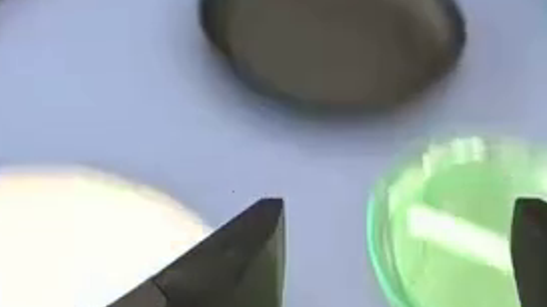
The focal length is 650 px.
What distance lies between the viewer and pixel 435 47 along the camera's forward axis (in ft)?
1.551

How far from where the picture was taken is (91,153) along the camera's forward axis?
1.343ft

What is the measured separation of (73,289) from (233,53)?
198 mm

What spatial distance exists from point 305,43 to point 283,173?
4.64 inches

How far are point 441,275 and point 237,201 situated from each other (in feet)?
0.416

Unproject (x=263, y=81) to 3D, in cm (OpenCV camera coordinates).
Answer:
(-0.6, -4.9, 44.3)

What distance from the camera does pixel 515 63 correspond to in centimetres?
48.3

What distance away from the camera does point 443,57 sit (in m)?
0.462

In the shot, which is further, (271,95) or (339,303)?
(271,95)

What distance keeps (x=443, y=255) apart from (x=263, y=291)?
1.010 feet

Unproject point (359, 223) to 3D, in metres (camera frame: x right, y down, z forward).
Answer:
(0.052, 0.041, 0.387)

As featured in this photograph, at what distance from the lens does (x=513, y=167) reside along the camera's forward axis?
1.373 ft

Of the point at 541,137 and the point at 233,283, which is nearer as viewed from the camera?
the point at 233,283

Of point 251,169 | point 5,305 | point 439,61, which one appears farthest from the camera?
point 439,61

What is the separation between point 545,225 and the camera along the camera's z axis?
9.1 cm

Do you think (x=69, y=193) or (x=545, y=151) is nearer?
(x=69, y=193)

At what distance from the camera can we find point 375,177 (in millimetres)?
409

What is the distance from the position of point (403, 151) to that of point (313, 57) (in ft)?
0.328

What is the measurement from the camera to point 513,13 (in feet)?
1.710

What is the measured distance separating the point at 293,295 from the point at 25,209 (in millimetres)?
148

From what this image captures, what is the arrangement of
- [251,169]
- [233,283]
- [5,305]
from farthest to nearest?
[251,169] → [5,305] → [233,283]

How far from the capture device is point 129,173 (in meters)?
0.402

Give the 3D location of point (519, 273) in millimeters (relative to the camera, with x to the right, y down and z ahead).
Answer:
(39, 19, 101)
